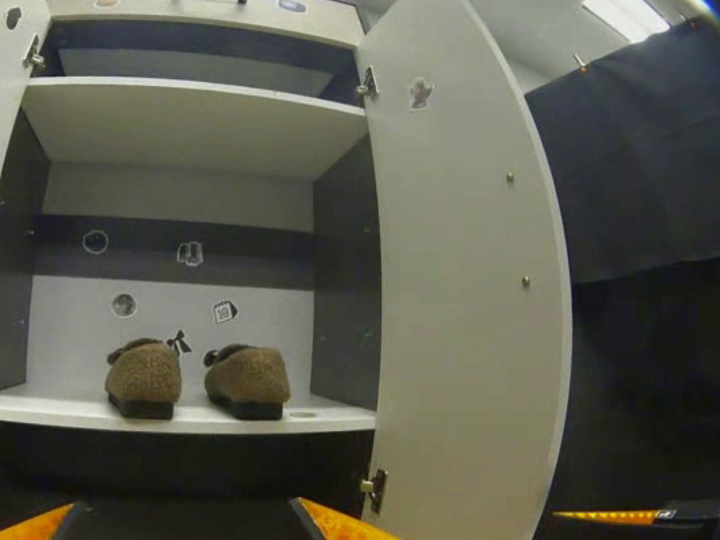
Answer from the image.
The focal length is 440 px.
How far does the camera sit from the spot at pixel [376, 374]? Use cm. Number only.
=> 54.5
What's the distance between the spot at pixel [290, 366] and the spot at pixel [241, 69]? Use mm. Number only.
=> 601
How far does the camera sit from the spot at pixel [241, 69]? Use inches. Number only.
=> 25.6
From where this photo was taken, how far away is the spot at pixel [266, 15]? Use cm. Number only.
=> 55.9
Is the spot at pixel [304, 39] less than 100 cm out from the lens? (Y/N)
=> Y
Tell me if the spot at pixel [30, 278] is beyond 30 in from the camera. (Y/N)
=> N
